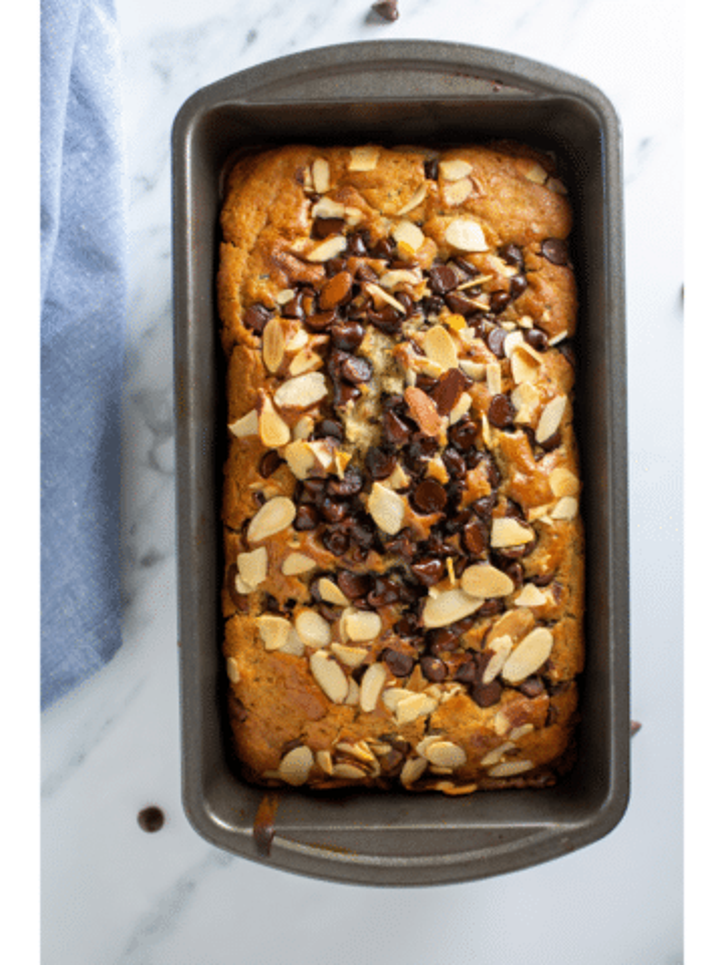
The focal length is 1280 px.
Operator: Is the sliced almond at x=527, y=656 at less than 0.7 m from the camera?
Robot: Yes
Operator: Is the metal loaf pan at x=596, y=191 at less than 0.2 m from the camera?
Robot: No
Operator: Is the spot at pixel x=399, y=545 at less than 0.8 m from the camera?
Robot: Yes
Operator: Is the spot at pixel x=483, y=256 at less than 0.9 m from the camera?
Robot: Yes
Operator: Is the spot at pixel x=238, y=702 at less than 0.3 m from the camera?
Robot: No
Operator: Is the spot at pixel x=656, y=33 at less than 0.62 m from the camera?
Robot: Yes
